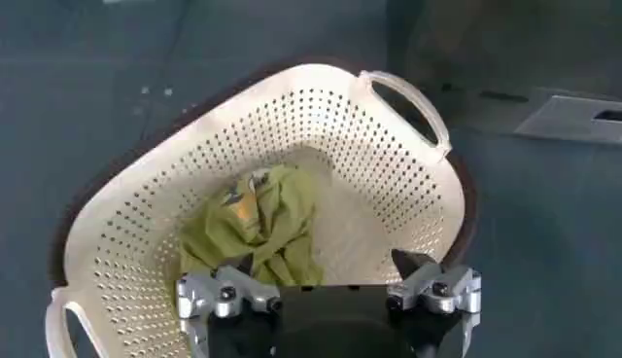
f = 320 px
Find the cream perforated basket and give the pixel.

(x=408, y=184)

